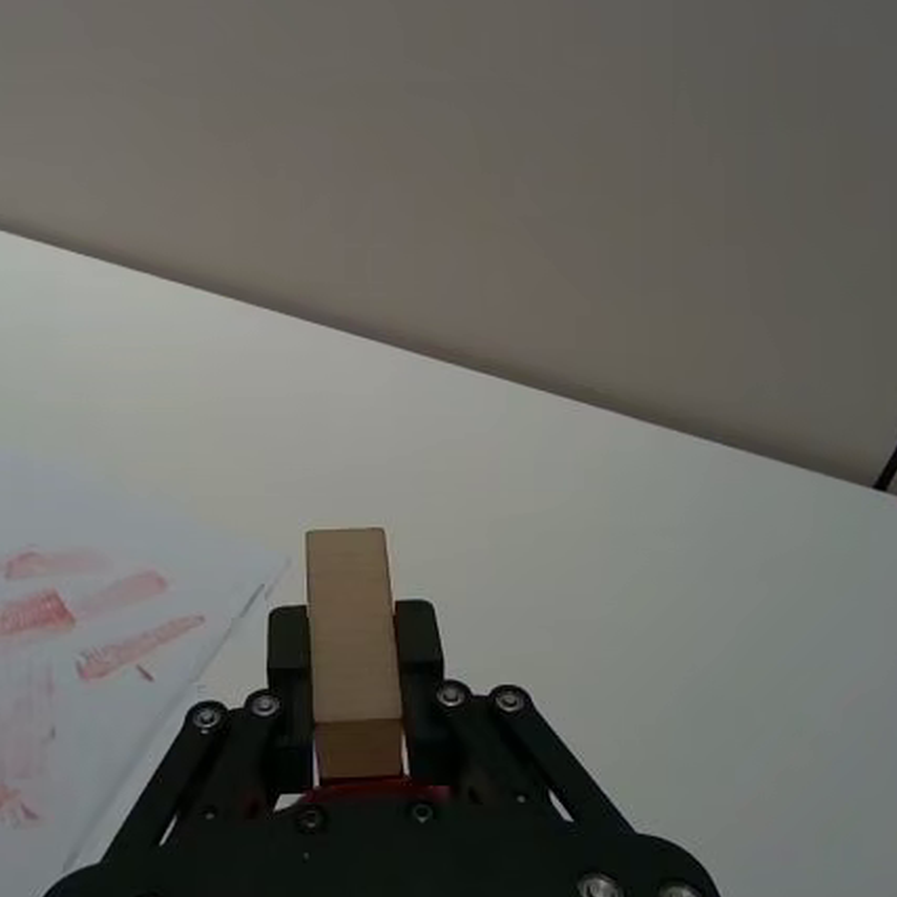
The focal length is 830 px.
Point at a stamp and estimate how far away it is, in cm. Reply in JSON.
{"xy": [349, 654], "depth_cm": 15.7}
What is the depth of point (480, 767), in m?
0.13
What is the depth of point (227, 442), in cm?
35.3
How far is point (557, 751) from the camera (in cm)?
13.2
